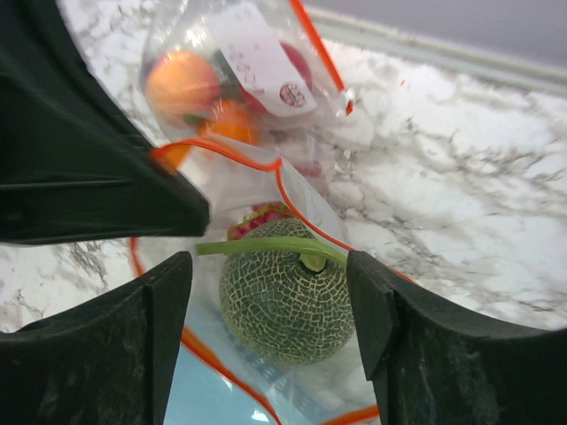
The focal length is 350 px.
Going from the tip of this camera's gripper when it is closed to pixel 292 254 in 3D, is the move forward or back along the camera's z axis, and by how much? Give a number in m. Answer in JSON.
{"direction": "forward", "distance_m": 0.101}

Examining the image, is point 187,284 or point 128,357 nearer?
point 128,357

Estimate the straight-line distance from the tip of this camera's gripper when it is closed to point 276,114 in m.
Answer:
0.235

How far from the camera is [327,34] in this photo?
47.1 centimetres

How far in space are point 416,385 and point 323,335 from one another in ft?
0.580

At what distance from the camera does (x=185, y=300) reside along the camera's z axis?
138 mm

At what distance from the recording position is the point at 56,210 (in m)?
0.138

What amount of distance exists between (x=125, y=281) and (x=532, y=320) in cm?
46.5

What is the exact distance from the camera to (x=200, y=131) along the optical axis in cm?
38.0

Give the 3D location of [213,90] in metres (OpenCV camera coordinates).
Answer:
(-0.070, -0.122, 0.344)

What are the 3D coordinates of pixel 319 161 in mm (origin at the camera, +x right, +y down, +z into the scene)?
(42, -65, 429)

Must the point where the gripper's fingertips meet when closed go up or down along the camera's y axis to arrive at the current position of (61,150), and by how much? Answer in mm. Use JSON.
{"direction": "up", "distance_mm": 42}

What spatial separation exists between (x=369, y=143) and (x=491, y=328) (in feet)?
1.235

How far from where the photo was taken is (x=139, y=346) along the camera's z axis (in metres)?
0.092

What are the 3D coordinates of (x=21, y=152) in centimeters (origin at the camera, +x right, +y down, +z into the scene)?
(-9.7, -2.3, 12.6)

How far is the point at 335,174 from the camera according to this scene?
0.422 m

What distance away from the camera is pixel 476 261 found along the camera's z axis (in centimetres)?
36.8

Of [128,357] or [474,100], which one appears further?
[474,100]

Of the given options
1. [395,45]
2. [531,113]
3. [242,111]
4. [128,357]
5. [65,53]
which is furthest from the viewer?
[395,45]

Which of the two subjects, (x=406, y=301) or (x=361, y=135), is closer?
(x=406, y=301)

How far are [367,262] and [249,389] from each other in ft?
1.055

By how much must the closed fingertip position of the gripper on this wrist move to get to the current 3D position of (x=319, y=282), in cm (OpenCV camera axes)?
(3.1, 2.9, 9.6)

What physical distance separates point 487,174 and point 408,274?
0.143 meters

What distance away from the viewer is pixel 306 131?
0.442m

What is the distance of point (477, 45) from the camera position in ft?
1.381

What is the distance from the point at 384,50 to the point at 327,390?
41.8 cm

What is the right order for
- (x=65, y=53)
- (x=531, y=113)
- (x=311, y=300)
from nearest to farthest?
(x=65, y=53), (x=311, y=300), (x=531, y=113)
